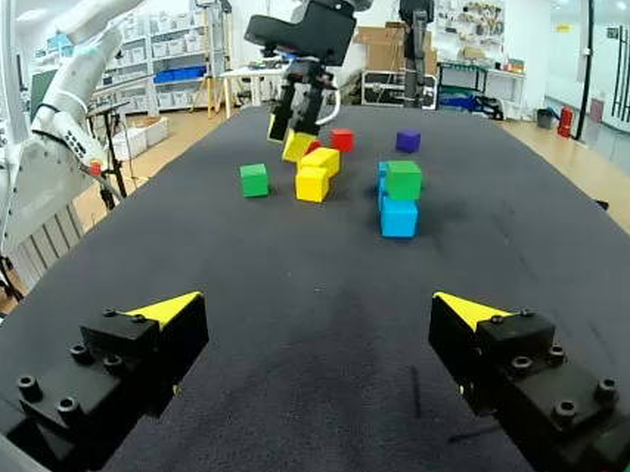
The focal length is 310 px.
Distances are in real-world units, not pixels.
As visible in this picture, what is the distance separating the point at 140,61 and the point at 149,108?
106.4 centimetres

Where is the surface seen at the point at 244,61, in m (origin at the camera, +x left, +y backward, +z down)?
(1.085, -4.006, -2.545)

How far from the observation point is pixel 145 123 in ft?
9.770

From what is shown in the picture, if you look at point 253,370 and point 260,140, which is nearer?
point 253,370

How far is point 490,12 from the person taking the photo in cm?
314.6

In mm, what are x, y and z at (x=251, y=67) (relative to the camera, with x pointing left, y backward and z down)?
(560, -2337, -1418)

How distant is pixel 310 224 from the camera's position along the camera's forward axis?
0.317 m

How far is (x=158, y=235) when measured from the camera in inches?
11.83

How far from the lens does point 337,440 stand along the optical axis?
0.141 m

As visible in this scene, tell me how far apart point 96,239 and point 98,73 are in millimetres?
552

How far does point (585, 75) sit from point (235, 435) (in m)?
5.029

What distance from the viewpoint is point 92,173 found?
51.3cm

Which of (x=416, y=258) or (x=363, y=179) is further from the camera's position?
(x=363, y=179)

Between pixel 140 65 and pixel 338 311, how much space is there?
540.7 cm

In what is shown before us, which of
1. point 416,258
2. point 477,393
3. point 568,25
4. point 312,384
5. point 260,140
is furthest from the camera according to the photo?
point 568,25

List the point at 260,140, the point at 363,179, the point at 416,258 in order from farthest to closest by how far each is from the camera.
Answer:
the point at 260,140, the point at 363,179, the point at 416,258

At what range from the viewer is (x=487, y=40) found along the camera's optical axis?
3408 millimetres

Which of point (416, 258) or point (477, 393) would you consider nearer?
point (477, 393)

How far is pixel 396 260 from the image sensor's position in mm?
267

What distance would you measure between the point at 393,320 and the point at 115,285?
0.231 m

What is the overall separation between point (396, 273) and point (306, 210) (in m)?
0.131

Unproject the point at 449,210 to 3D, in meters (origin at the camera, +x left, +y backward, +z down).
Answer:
(-0.153, -0.334, -0.026)

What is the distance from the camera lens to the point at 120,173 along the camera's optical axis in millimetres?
1339
